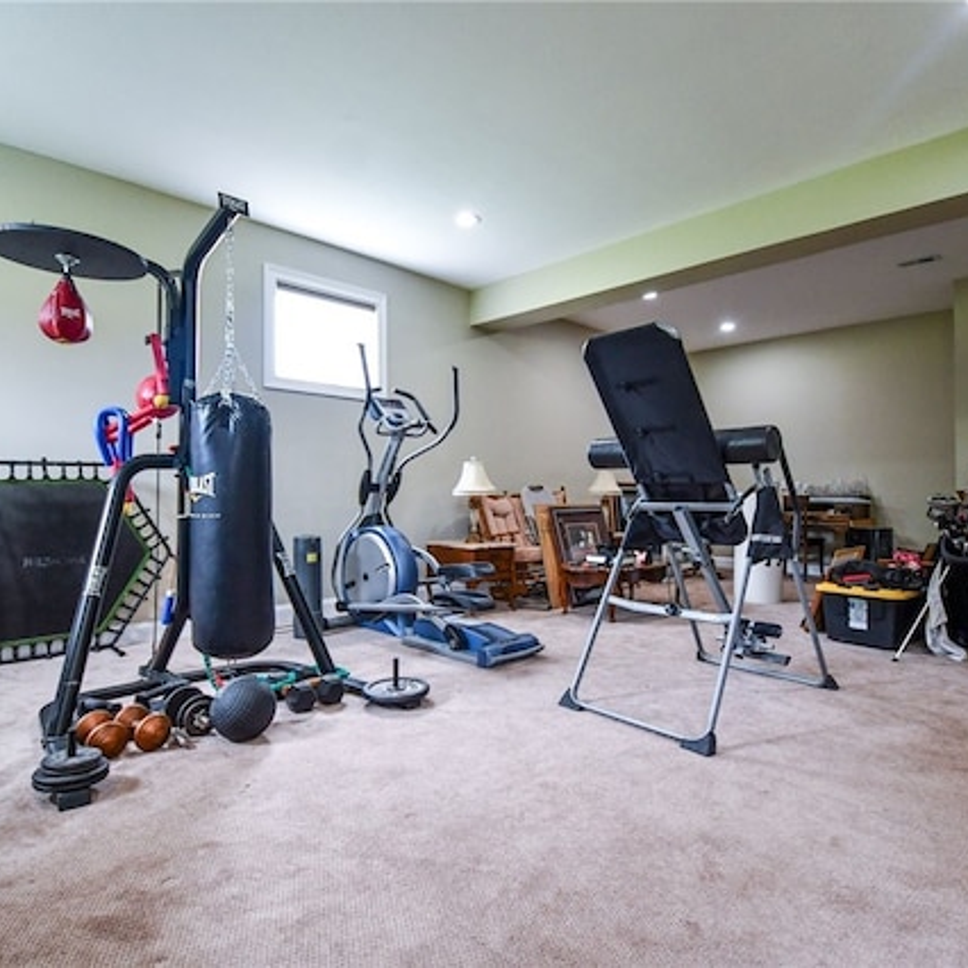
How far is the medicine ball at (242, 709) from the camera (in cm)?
231.8
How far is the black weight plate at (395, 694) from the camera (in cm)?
270.3
